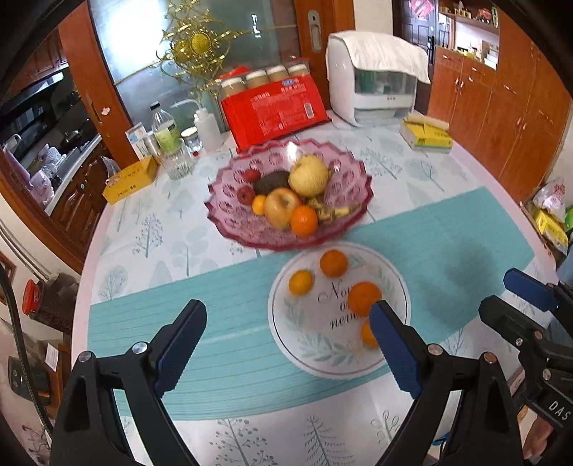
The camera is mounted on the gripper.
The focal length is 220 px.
For a person standing where the camera is and facing the same way, which hand, right or left, is farther from the yellow box at column 131, row 179?
Answer: Right
Moving straight at a fixed speed, which of the red package or the apple would take the camera fewer seconds to touch?
Answer: The apple
If the image were flipped only top to bottom, which side of the yellow pack would the apple be on, right or left?
Answer: Left
Viewing this image upside down (turned, not mirrored), which side of the pear is the yellow pack on, left or right?
Answer: Left
Would a stick that only spans the distance from the camera to the red package be long enough to touch the apple from the camera?
Answer: Yes
